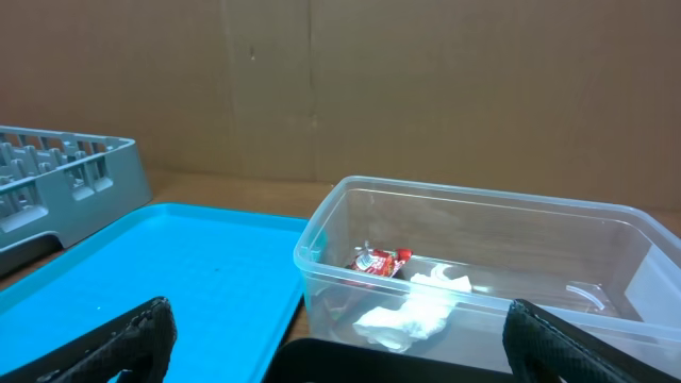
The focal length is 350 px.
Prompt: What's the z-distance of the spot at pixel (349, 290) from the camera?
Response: 0.261 metres

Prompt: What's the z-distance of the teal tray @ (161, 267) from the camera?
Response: 0.410 metres

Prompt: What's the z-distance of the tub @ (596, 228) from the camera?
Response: 0.355 metres

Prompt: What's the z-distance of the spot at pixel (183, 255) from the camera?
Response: 0.432 metres

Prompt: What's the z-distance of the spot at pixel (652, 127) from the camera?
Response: 0.504 metres

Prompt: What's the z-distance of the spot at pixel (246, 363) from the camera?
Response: 0.291 metres

